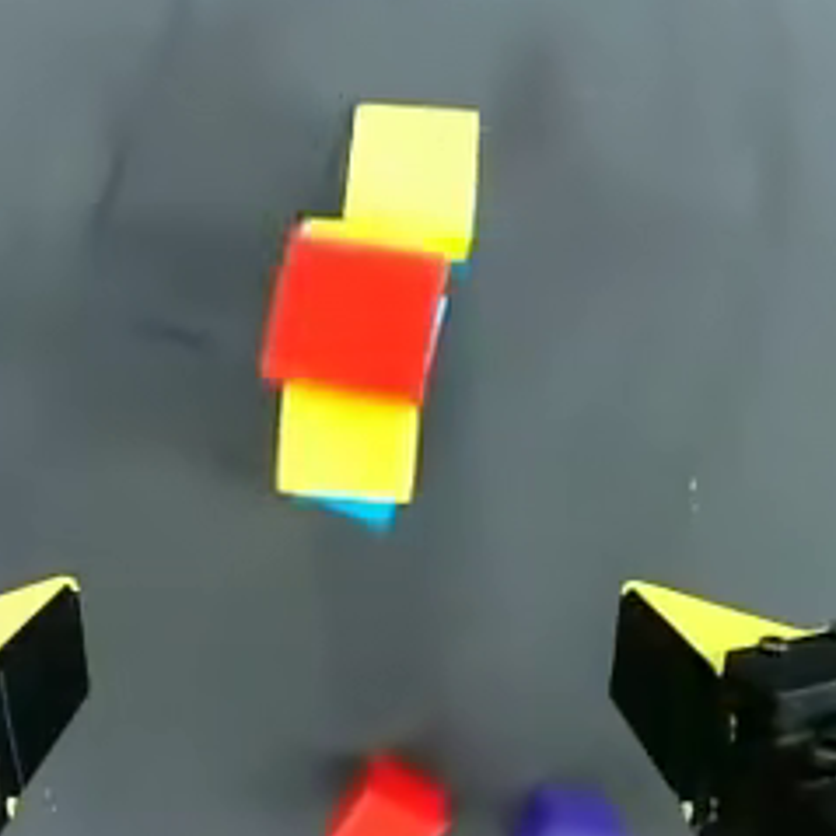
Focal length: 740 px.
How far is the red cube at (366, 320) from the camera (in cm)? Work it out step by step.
Physical span ≈ 3.0 cm
Edge pixels: (274, 303), (432, 332)
Span in the image = sqrt((432 - 274)^2 + (332 - 303)^2) = 161 px
Distance = focal length * physical span / span in the image = 740 * 3.0 / 161 = 13.8 cm
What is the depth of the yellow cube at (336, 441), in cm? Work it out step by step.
Physical span ≈ 3.0 cm
Edge pixels: (278, 437), (414, 448)
Span in the image = sqrt((414 - 278)^2 + (448 - 437)^2) = 136 px
Distance = focal length * physical span / span in the image = 740 * 3.0 / 136 = 16.3 cm
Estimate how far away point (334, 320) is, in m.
0.137
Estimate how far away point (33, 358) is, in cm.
26.8
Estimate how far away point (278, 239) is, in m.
0.264
